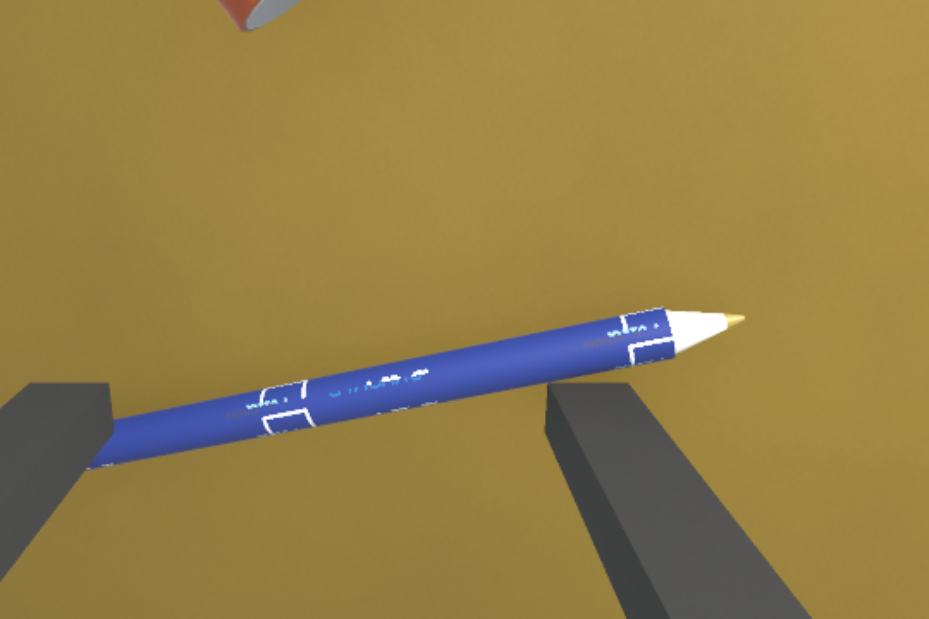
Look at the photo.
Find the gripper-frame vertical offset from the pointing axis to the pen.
Up 5 mm
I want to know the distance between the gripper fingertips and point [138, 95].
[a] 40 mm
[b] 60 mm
[b]
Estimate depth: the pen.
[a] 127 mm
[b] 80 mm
[a]
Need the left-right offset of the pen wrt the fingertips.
Right 14 mm
